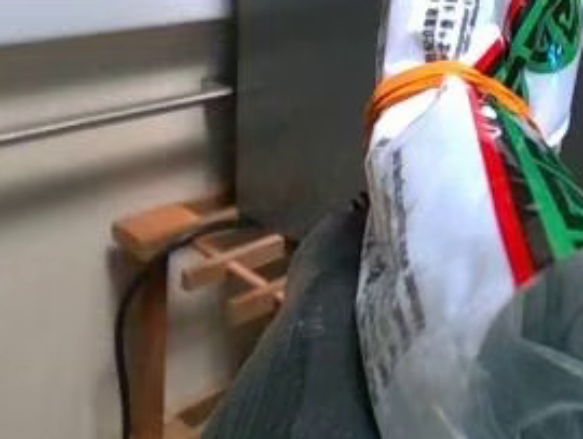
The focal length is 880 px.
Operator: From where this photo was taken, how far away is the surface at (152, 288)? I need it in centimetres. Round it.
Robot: That's 60 centimetres.
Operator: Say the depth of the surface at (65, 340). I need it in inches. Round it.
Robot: Roughly 24 inches.
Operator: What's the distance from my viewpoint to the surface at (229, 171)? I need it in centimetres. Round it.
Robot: Roughly 65 centimetres from the viewpoint.
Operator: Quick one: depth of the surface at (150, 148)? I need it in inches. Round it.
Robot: Maybe 24 inches.
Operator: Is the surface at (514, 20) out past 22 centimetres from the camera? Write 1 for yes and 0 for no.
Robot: 0
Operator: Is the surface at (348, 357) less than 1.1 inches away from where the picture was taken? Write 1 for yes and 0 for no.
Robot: 0
